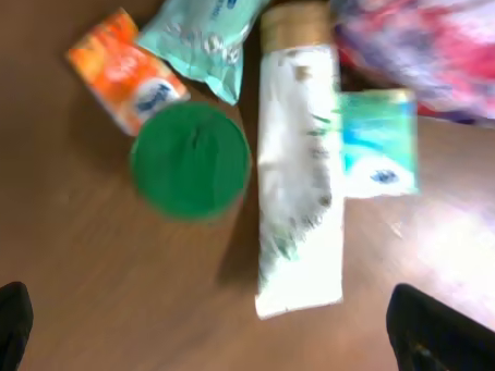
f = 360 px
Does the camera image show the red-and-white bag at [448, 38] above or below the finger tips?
Above
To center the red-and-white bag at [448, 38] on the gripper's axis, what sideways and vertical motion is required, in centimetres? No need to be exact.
15 centimetres right, 6 centimetres up
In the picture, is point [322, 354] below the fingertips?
Yes
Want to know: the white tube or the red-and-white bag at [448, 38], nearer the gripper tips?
The white tube
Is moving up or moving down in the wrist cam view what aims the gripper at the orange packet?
Up
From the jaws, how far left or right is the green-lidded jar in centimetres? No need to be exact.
1 centimetre left
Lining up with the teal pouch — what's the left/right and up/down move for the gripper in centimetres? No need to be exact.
0 centimetres right, 6 centimetres up
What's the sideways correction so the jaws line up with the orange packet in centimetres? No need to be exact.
6 centimetres left
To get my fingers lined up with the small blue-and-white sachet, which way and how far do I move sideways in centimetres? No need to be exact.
13 centimetres right
